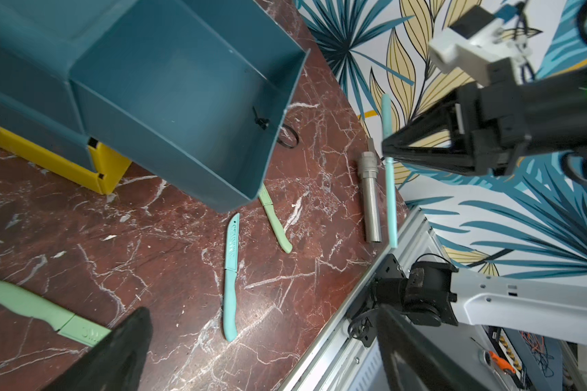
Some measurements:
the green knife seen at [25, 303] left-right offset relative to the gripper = left 24 centimeters
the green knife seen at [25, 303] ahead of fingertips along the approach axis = 10 centimeters
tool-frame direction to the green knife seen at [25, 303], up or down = down
